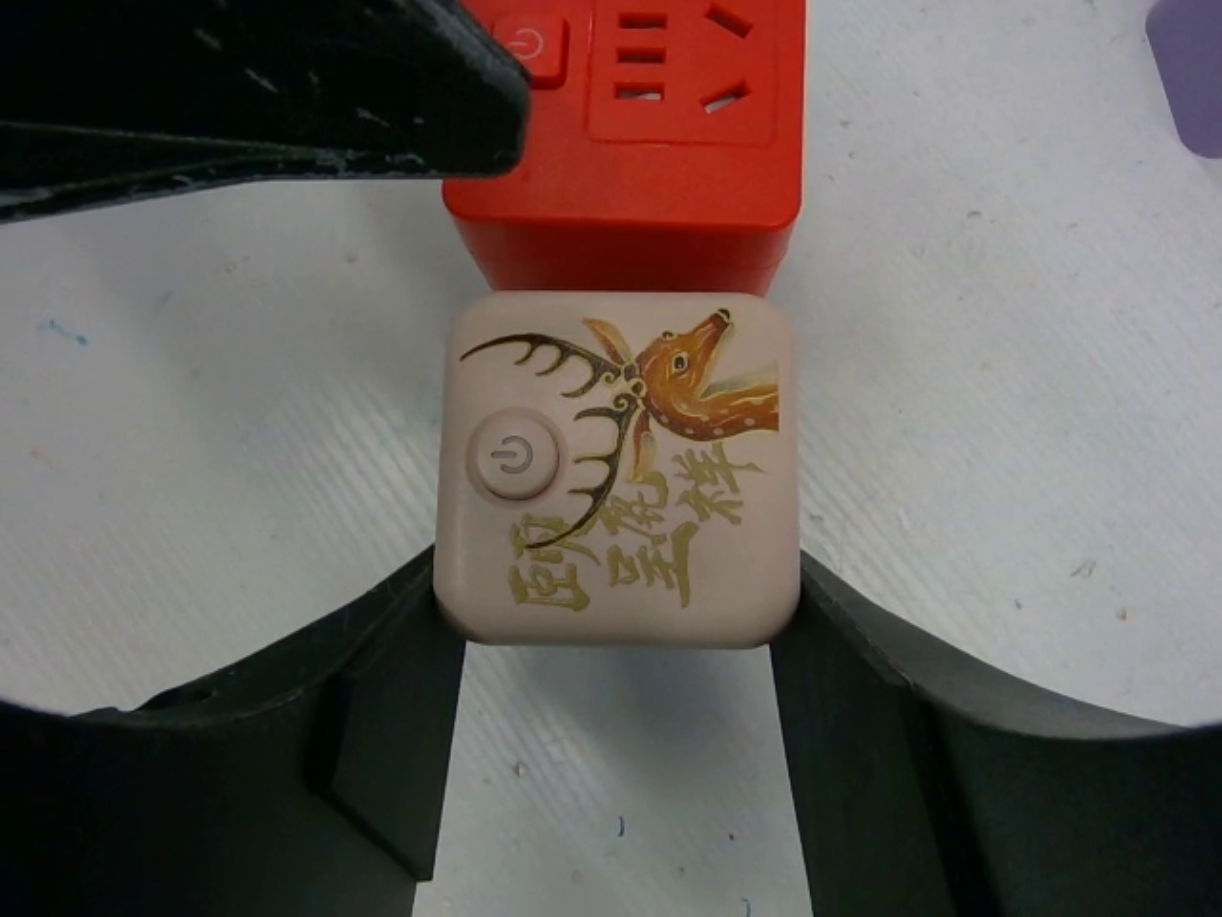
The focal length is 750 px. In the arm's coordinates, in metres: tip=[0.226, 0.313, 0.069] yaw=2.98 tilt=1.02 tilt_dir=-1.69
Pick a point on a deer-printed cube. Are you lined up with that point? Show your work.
Deer-printed cube: at (617, 491)
Spot straight below the gripper: (619, 560)
Gap right in the picture ≈ 0.002 m
Gap up in the picture ≈ 0.010 m
Picture right, in the arm's axes = (cos(yaw), sin(yaw)) = (cos(2.98), sin(2.98)) = (-0.987, 0.161)
Picture up, in the arm's axes = (-sin(yaw), cos(yaw)) = (-0.161, -0.987)
Move = gap right · picture right + gap up · picture up = 0.002 · (-0.987, 0.161) + 0.010 · (-0.161, -0.987) = (-0.004, -0.010) m
Goal = tip + move = (0.226, 0.313) + (-0.004, -0.010) = (0.222, 0.303) m
Distance to move = √((-0.004)² + (-0.010)²) = 0.011 m
Lined up (within 0.02 m)? 0.011 < 0.02, so yes
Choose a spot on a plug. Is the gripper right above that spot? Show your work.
Plug: at (655, 180)
Spot straight below the gripper: (619, 560)
Gap right in the picture ≈ 0.008 m
Gap up in the picture ≈ 0.061 m
Picture right, in the arm's axes = (cos(yaw), sin(yaw)) = (cos(2.98), sin(2.98)) = (-0.987, 0.161)
Picture up, in the arm's axes = (-sin(yaw), cos(yaw)) = (-0.161, -0.987)
Move = gap right · picture right + gap up · picture up = 0.008 · (-0.987, 0.161) + 0.061 · (-0.161, -0.987) = (-0.018, -0.059) m
Goal = tip + move = (0.226, 0.313) + (-0.018, -0.059) = (0.208, 0.254) m
Distance to move = √((-0.018)² + (-0.059)²) = 0.062 m
Lined up (within 0.02 m)? 0.062 ≥ 0.02, so no
